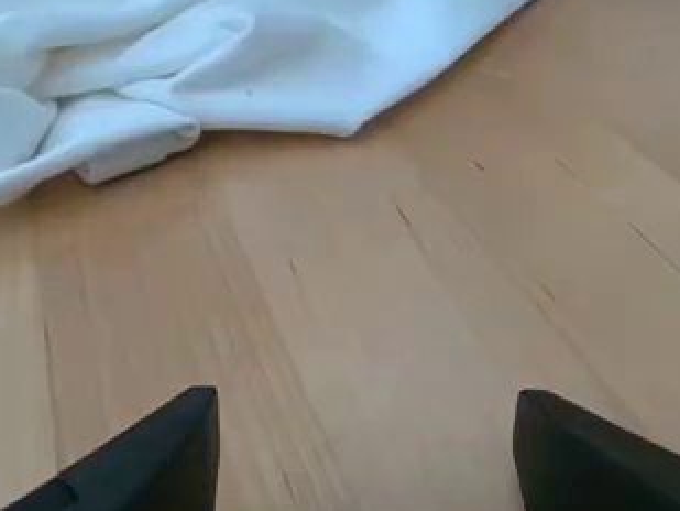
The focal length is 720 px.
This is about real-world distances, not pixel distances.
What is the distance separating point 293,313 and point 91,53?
0.360 feet

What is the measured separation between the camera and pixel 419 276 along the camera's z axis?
0.16 meters

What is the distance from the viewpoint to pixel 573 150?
187 millimetres

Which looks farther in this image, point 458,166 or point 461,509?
point 458,166

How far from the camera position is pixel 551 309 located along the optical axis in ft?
0.49

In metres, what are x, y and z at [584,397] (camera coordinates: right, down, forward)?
(0.045, 0.026, 0.133)

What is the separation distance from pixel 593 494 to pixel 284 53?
0.16m

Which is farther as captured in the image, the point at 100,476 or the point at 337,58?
the point at 337,58

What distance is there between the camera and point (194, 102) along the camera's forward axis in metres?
0.20

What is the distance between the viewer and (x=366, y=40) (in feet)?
0.73

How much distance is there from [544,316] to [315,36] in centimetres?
11.2

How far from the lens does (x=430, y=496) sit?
12.2 cm

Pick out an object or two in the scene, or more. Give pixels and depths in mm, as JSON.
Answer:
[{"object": "white garment", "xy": [155, 16], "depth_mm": 217}]

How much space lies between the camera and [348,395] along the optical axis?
140mm

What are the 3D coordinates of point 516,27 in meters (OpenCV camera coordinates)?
(0.056, -0.073, 0.238)

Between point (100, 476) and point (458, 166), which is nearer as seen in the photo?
point (100, 476)

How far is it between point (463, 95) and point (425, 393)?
10.6 cm

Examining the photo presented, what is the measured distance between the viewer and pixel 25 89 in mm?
204
